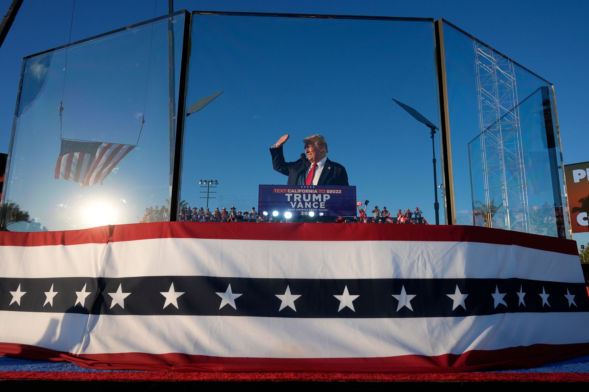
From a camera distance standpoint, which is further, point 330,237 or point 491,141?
point 491,141

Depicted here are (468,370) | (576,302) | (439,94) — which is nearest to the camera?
(468,370)

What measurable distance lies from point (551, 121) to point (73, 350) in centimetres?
894

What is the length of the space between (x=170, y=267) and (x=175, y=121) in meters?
2.68

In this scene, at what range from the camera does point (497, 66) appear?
656 cm

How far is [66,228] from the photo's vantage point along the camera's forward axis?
21.1 ft

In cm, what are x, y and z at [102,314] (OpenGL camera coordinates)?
(-226, -139, -404)

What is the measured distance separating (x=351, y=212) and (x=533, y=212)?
3.31m

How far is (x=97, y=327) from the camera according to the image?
3973 millimetres

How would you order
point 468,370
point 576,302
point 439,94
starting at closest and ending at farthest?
point 468,370 → point 576,302 → point 439,94

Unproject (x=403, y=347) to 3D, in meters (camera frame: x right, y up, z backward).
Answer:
(1.19, -1.66, -3.76)

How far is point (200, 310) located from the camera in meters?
3.91

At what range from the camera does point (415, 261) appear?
13.6 feet

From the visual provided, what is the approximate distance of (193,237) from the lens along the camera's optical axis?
4.19 metres

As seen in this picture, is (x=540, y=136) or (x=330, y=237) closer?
(x=330, y=237)

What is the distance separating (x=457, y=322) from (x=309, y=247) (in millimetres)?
1891

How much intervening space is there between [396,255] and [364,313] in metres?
0.80

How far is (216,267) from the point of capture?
4070 millimetres

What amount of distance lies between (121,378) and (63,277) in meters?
1.82

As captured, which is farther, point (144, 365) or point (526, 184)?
point (526, 184)

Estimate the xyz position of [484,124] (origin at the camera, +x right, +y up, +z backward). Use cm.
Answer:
(349, 132, -632)

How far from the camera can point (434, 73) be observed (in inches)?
244

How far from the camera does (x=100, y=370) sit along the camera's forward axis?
3590 millimetres
